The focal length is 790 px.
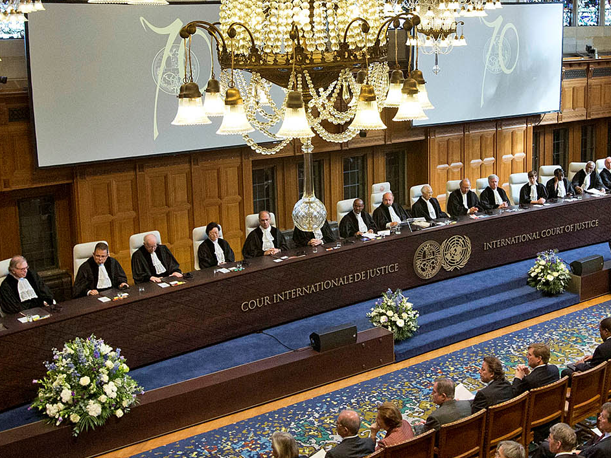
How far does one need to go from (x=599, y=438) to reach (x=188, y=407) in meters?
3.67

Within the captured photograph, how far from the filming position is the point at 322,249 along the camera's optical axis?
31.4ft

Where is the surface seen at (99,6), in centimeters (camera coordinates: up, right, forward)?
(294, -272, 1018)

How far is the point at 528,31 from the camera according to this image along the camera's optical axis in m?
14.3

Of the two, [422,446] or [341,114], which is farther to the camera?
[422,446]

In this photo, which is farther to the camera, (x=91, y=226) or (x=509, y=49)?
(x=509, y=49)

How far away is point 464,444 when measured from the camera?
20.7ft

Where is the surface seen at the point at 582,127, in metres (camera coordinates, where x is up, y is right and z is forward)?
(2.16, 5.81, 16.61)

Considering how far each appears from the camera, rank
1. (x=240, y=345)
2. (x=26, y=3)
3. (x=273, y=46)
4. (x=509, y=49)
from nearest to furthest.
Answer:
(x=273, y=46) < (x=26, y=3) < (x=240, y=345) < (x=509, y=49)

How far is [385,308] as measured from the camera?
9348mm

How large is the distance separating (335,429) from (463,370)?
2012 millimetres

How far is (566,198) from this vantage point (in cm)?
1246

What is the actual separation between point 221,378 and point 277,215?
5.19 metres

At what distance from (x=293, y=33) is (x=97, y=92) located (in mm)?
7145

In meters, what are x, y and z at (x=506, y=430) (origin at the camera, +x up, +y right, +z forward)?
(-1.59, 1.60, 6.57)

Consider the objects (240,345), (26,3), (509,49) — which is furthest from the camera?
(509,49)

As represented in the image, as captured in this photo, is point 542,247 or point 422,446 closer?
point 422,446

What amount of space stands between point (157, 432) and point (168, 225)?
441 centimetres

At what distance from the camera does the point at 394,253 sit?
10157mm

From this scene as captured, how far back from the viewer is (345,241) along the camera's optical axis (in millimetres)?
10100

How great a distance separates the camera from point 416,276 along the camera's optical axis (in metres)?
10.5

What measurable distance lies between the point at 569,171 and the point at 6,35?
441 inches

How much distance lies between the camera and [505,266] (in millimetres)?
11497
